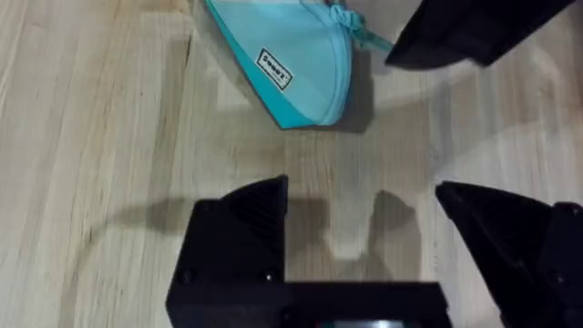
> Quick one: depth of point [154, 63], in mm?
about 292 millimeters
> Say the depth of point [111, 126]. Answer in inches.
about 10.8 inches
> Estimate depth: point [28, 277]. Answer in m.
about 0.245 meters
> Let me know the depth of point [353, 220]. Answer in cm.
about 28.6 centimeters
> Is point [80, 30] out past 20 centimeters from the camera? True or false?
true
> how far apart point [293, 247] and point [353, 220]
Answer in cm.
about 5.7 centimeters
